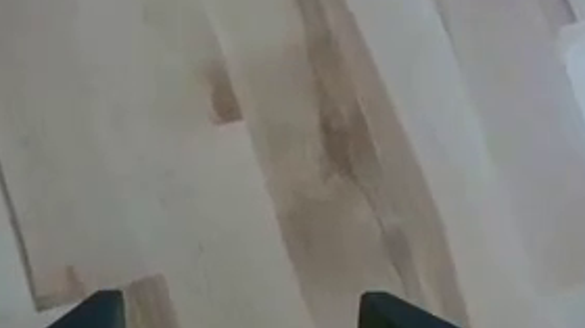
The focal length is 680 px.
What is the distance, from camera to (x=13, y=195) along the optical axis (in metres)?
0.215

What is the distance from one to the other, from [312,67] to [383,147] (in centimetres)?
3.9

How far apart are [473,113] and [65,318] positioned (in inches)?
8.39

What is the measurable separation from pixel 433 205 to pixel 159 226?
10.1 cm

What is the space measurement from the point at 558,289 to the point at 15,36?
217 millimetres

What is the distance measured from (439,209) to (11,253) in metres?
0.153

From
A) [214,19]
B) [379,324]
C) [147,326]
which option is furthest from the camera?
[214,19]

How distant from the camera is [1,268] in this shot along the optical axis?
20.9 centimetres

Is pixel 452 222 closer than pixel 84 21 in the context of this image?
No

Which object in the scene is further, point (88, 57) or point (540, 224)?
point (540, 224)

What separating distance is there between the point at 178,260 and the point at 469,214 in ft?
0.359

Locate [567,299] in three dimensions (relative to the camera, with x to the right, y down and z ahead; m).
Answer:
(0.101, 0.051, 0.266)

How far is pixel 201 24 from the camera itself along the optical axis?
0.810 ft

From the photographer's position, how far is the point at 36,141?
0.724 ft

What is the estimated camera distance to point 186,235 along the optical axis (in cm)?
22.9

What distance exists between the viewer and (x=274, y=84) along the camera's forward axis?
25.0 centimetres

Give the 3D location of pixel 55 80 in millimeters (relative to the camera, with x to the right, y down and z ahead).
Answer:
(-82, -29, 227)

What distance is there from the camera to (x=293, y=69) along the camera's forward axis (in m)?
0.253

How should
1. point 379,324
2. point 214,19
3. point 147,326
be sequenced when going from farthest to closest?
1. point 214,19
2. point 147,326
3. point 379,324

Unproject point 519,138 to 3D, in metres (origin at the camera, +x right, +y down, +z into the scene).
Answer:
(0.085, -0.009, 0.274)

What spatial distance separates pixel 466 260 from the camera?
0.257 meters

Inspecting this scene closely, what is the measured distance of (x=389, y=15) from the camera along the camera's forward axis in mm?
270

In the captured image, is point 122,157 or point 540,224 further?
point 540,224
